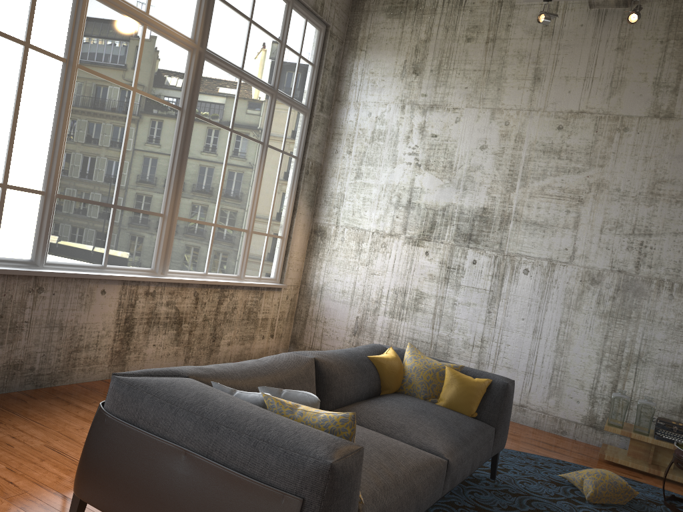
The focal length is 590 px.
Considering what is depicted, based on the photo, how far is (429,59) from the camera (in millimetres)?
7350

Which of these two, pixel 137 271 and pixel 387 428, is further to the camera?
pixel 137 271

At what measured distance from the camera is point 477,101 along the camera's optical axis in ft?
23.1

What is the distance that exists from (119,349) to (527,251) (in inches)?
175

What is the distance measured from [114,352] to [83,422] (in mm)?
1251

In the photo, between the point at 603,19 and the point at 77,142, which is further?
the point at 603,19

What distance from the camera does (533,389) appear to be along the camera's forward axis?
6591mm

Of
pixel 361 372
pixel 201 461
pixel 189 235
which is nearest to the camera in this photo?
pixel 201 461

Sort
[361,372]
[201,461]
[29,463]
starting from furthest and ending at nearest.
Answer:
1. [361,372]
2. [29,463]
3. [201,461]

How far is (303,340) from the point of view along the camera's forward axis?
26.2ft

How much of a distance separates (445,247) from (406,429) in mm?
3841

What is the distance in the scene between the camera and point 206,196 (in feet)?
20.4

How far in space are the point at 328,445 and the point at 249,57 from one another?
526 centimetres

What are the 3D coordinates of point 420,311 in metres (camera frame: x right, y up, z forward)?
(0.97, -0.45, 7.25)

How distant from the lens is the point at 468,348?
274 inches

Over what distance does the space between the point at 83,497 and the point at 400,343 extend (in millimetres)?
5084

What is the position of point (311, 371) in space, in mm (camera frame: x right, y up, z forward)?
(-186, -600, 3695)

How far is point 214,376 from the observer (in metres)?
2.97

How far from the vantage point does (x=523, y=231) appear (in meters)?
6.72

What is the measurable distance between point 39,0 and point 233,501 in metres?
3.96

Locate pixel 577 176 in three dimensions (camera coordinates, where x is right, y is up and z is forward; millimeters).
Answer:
(2593, 1083, 6483)

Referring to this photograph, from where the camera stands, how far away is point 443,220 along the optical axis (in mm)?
7169
